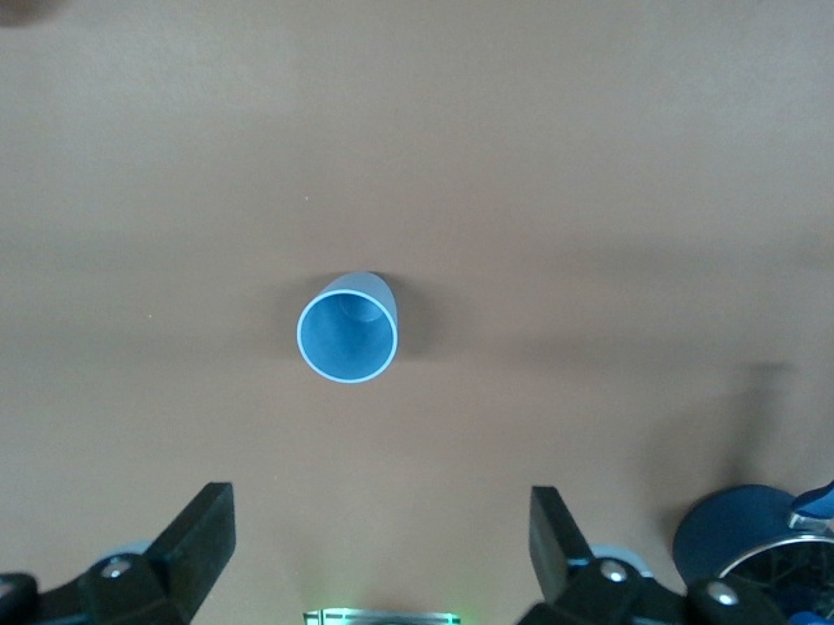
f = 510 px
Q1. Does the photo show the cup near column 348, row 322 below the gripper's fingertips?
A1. No.

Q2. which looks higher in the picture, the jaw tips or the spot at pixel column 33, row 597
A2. The jaw tips.

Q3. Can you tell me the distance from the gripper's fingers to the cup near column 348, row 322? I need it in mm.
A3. Roughly 332 mm.

